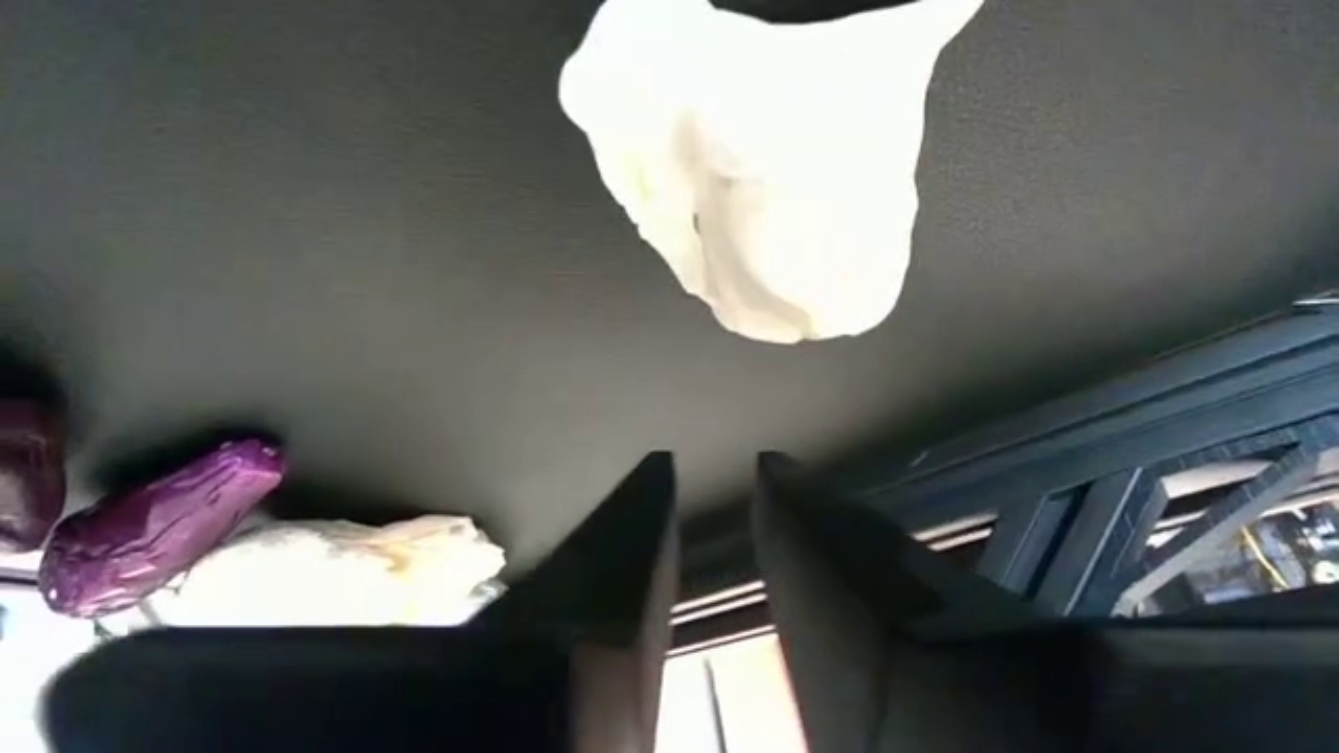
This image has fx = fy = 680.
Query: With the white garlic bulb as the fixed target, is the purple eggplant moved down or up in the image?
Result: up
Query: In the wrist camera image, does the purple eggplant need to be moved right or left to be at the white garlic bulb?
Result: right
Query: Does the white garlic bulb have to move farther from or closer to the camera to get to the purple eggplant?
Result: farther
